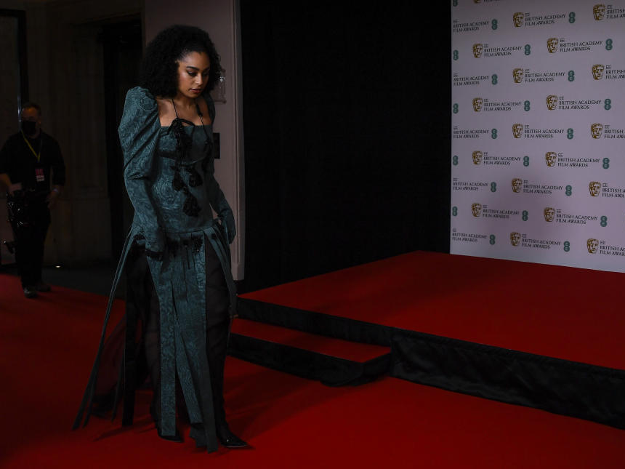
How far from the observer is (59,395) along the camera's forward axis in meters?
3.35

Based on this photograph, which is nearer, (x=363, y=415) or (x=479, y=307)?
(x=363, y=415)

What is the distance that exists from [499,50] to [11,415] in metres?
3.67

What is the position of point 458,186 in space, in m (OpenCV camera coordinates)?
(1.04, -0.34, 5.09)

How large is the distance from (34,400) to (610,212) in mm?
3444

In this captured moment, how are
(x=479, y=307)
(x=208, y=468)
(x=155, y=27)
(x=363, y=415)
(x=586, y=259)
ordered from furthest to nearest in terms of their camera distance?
(x=155, y=27), (x=586, y=259), (x=479, y=307), (x=363, y=415), (x=208, y=468)

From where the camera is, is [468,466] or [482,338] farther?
[482,338]

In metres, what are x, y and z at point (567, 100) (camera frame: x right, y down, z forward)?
(1.62, -0.85, 4.57)

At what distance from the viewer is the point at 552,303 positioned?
3806mm

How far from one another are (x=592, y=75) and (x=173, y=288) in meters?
3.09

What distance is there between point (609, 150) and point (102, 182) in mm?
4939

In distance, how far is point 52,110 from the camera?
7103 mm

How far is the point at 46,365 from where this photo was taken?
3.82 m

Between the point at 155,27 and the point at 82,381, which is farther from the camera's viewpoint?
the point at 155,27

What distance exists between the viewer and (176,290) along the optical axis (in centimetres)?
267

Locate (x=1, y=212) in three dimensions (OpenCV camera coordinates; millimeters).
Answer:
(-2920, -205, 6760)

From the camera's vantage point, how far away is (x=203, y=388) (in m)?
2.65

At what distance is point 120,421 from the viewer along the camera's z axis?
2.97 m

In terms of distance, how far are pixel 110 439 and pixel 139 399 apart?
41 centimetres

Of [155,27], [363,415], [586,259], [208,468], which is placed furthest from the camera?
[155,27]

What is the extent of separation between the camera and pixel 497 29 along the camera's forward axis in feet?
15.8

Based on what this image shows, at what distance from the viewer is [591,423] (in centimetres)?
291

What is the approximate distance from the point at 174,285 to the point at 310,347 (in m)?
1.10
